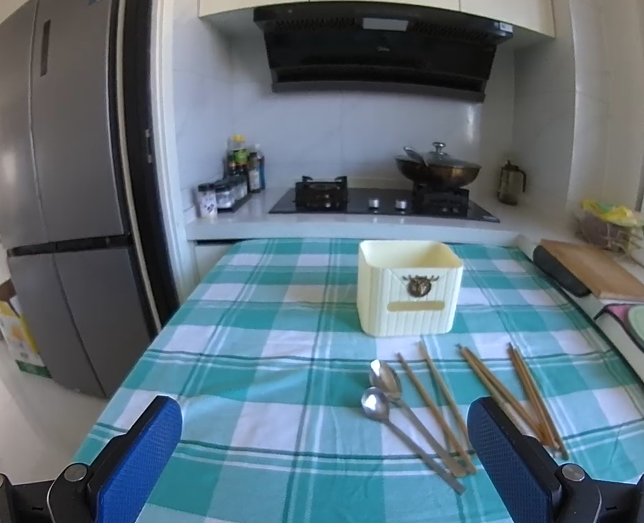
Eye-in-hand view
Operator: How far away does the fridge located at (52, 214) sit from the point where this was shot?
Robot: 94.2 cm
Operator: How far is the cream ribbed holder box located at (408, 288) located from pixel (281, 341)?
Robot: 21.8 cm
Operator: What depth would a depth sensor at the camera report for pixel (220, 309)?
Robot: 63.2 cm
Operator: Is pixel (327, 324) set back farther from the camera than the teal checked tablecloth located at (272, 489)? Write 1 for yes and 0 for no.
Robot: 1
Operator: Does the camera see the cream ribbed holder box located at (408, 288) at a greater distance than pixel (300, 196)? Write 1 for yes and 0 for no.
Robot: 0
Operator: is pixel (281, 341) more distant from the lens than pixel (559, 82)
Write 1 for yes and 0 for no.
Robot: 0
